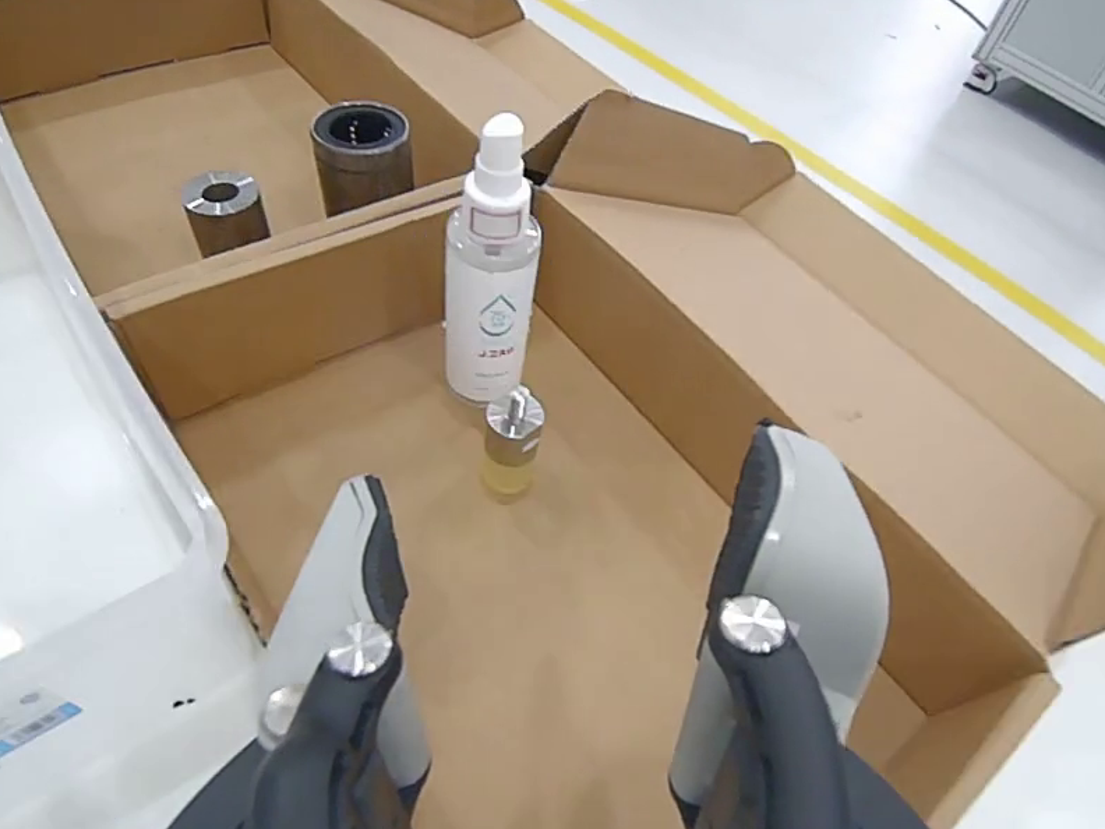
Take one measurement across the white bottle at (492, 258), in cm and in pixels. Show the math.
True size ~ 3.9 cm
Endpoints: (445, 258), (537, 258)
Size in pixels = 537 - 445 = 92 px
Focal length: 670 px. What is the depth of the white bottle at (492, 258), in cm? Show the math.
Depth = focal length * true size / size in pixels = 670 * 3.9 / 92 = 28.4 cm
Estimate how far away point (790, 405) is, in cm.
29.8
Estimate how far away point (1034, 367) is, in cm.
42.3
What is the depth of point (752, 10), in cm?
256.9
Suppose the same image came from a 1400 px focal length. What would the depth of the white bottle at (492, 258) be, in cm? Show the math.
Depth = focal length * true size / size in pixels = 1400 * 3.9 / 92 = 59.3 cm
